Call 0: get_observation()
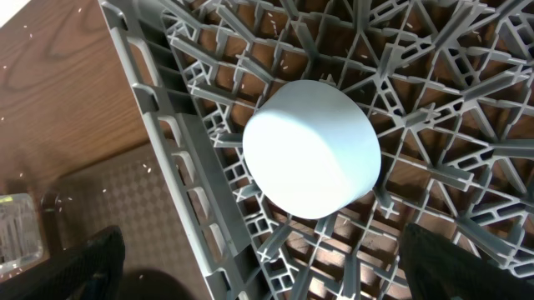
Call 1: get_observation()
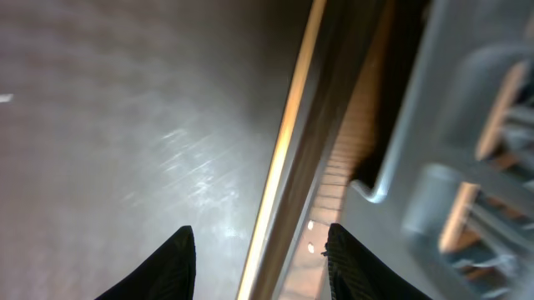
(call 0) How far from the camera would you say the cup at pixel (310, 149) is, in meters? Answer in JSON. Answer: {"answer_m": 0.187}
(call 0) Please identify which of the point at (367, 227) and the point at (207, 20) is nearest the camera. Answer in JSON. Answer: {"answer": "point at (367, 227)"}
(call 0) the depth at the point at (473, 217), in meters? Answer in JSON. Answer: {"answer_m": 0.245}
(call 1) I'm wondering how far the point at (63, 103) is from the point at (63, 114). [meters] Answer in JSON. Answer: {"answer_m": 0.005}
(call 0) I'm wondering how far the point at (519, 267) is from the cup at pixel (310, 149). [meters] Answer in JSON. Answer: {"answer_m": 0.220}
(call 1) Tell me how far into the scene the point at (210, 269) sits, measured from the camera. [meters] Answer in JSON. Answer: {"answer_m": 0.175}
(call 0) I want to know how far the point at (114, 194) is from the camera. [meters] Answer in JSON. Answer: {"answer_m": 0.394}
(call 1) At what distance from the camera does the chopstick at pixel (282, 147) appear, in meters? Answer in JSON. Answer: {"answer_m": 0.147}
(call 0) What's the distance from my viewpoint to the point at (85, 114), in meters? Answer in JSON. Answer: {"answer_m": 0.415}
